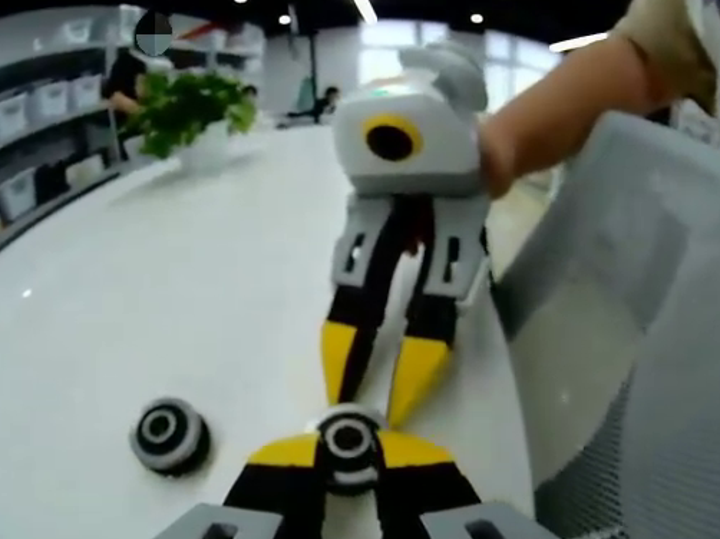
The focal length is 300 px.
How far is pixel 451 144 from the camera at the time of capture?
132 mm

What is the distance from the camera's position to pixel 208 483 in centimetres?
10.7

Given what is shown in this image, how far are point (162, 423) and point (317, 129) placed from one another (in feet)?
5.031

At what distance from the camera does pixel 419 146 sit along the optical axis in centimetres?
13.5

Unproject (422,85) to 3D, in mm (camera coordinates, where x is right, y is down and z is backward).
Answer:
(30, -86, -121)

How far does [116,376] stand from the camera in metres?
0.155

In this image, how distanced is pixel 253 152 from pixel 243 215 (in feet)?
1.955

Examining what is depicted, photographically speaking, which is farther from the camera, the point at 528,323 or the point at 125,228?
the point at 125,228

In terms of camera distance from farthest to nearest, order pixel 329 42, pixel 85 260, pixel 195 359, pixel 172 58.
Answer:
pixel 329 42, pixel 172 58, pixel 85 260, pixel 195 359

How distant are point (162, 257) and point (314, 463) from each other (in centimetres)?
31.6

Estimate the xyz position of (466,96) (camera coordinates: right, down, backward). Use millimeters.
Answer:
(55, -88, -130)

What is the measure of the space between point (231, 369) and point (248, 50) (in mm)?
4584

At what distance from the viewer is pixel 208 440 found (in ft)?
0.409

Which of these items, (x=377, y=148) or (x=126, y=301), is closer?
(x=377, y=148)

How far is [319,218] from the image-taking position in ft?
1.232

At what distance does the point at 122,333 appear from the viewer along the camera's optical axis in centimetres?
19.2

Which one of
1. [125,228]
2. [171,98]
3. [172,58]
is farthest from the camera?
[172,58]

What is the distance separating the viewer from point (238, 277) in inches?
10.30

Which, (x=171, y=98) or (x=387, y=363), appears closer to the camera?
(x=387, y=363)

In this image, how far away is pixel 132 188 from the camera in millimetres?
665

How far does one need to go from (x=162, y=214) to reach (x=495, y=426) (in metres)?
0.536

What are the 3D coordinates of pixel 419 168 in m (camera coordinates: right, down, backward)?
(0.030, -0.051, -0.147)

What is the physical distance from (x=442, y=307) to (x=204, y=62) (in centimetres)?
391.0
